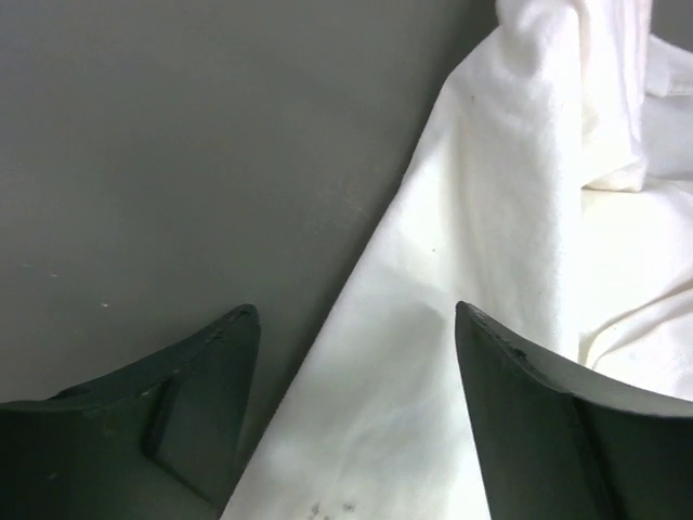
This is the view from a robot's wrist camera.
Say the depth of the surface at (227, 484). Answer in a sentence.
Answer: In camera coordinates, the surface at (227, 484) has a depth of 11.7 centimetres.
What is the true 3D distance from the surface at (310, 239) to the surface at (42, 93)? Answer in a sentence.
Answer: Measured in 3D, the distance from the surface at (310, 239) to the surface at (42, 93) is 9.9 centimetres.
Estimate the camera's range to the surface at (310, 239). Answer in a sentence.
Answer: The scene depth at the surface at (310, 239) is 15.2 centimetres.
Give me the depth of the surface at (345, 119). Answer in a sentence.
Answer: Looking through the camera, the surface at (345, 119) is about 15.8 centimetres away.
